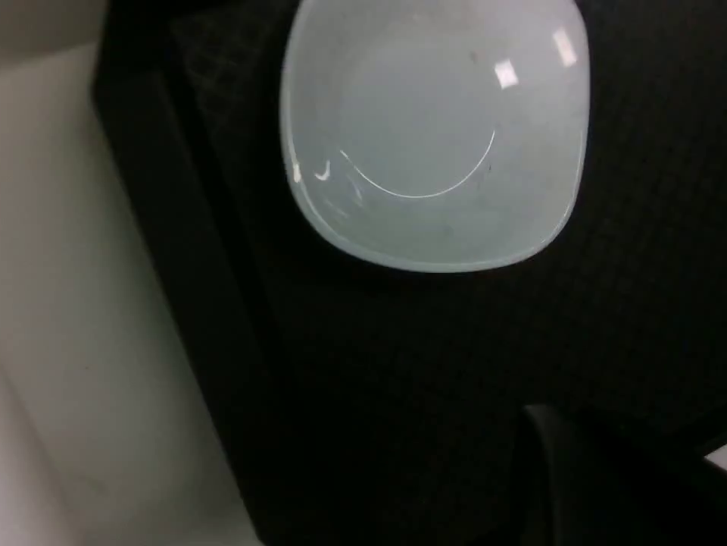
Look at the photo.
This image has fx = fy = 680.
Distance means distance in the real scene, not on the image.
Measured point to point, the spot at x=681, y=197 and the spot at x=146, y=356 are 23.9 cm apart.
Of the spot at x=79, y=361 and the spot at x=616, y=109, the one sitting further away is the spot at x=616, y=109.
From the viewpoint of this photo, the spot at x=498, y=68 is 27.4 cm away.
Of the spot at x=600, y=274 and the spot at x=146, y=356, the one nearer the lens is the spot at x=146, y=356.
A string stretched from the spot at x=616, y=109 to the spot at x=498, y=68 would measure 6.3 cm.
